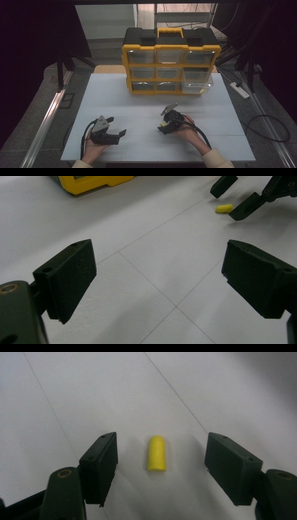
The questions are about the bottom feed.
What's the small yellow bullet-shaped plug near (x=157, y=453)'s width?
1.2 cm
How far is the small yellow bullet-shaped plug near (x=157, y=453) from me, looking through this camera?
10.1 cm
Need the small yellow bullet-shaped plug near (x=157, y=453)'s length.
2.4 cm
